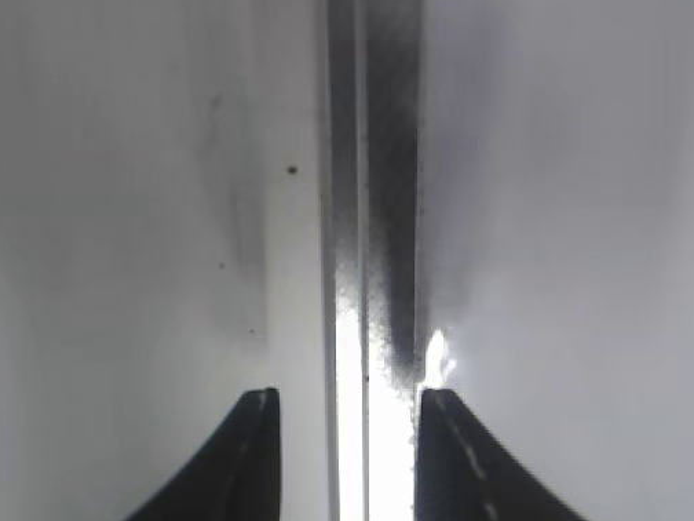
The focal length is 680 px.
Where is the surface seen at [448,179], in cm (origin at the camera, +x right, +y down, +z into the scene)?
(1.9, -1.5, 12.6)

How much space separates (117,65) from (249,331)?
5.6 cm

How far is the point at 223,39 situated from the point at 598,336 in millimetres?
92

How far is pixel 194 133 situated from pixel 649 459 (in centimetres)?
11.7

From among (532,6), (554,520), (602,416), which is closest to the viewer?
(554,520)

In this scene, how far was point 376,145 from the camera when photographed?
0.123 meters

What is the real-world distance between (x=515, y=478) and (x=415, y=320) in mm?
50

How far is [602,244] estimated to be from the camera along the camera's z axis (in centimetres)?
13.2

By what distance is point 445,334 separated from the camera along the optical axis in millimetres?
137

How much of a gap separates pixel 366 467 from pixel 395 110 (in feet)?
0.250

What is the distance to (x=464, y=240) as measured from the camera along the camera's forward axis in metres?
0.130

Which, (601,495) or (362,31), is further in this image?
(601,495)

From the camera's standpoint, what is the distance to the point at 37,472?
147 millimetres

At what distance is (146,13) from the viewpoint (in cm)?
11.6

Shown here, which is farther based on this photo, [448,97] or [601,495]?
[601,495]

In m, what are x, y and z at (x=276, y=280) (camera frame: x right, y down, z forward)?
(-0.014, 0.004, 0.134)

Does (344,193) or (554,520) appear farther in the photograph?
(344,193)

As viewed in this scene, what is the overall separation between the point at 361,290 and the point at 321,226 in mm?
15

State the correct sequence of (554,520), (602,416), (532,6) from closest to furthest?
(554,520), (532,6), (602,416)

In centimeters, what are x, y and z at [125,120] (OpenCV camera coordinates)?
(-4.0, -2.5, 12.2)

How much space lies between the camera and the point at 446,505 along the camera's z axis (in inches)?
3.81

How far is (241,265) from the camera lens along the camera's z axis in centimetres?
13.3

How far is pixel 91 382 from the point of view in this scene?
140 millimetres
